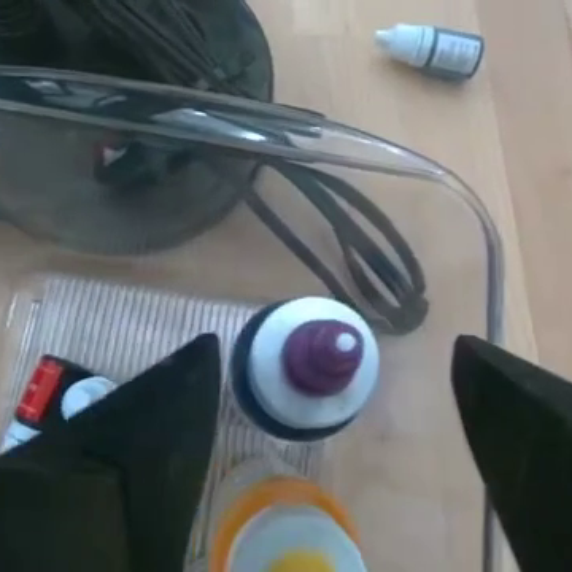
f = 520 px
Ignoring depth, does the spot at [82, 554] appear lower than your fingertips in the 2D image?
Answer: Yes
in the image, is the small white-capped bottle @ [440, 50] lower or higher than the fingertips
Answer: Higher
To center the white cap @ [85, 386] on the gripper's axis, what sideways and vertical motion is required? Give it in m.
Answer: Left by 0.072 m, down by 0.031 m
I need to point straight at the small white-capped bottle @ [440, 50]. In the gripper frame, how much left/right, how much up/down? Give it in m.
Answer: Right by 0.061 m, up by 0.074 m
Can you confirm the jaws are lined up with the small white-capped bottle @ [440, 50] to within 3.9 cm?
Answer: No
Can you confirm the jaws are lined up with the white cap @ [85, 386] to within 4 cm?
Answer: No
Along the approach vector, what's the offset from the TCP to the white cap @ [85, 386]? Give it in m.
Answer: 0.045 m
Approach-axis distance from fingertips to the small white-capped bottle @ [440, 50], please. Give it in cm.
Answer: 15.7 cm
